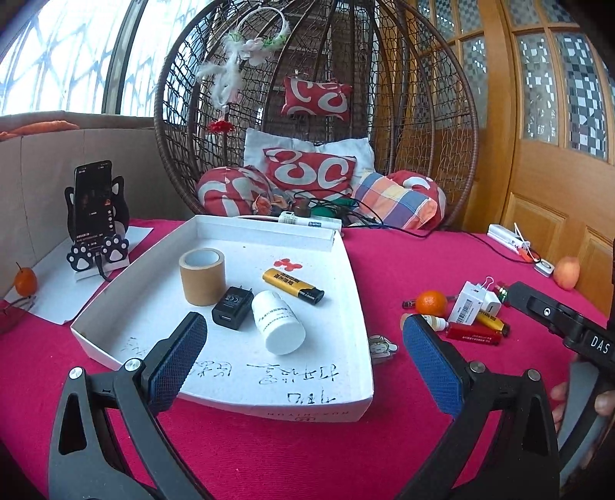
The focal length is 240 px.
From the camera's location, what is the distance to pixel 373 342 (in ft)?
0.67

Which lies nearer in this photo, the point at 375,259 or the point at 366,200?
the point at 375,259

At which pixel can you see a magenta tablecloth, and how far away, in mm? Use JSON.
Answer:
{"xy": [307, 454], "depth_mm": 115}

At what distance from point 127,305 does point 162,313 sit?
4.8 centimetres

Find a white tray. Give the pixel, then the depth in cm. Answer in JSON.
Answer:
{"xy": [115, 319], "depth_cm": 18.4}

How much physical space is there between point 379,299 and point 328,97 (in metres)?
0.94

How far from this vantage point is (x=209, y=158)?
0.73m

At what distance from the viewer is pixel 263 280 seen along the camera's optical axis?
0.991 ft

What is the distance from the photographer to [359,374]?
16.1 centimetres

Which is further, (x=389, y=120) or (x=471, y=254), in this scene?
(x=389, y=120)

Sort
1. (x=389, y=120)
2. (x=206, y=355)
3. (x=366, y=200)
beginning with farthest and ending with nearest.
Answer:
(x=389, y=120) → (x=366, y=200) → (x=206, y=355)

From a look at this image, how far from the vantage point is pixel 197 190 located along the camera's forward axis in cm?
52.5

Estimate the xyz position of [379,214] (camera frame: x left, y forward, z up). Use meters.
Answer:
(-0.220, 0.666, 0.107)

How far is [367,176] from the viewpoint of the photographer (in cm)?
81.3

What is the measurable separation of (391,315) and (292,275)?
141 mm

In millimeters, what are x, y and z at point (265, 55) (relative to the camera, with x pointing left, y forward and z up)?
(120, 536, 603)

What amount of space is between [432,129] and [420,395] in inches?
36.31

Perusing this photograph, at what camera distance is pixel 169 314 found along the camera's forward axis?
8.59 inches

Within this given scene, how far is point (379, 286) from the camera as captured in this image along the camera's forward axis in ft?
1.05
